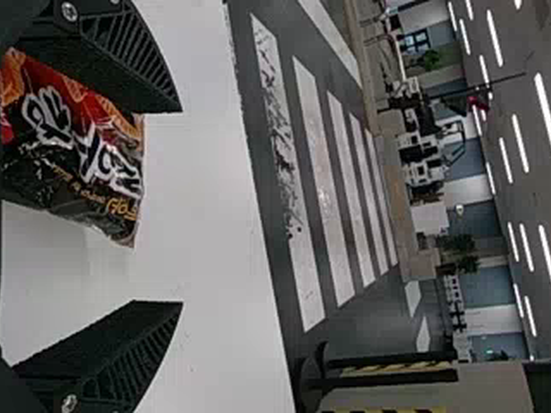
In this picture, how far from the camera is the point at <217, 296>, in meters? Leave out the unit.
0.485

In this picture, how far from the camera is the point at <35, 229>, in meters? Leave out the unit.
0.309

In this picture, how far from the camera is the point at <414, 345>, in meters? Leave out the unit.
5.994

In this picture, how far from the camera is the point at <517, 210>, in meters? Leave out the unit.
9.199

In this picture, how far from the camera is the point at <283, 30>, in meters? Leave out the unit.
3.228

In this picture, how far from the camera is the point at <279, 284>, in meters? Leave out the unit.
2.251

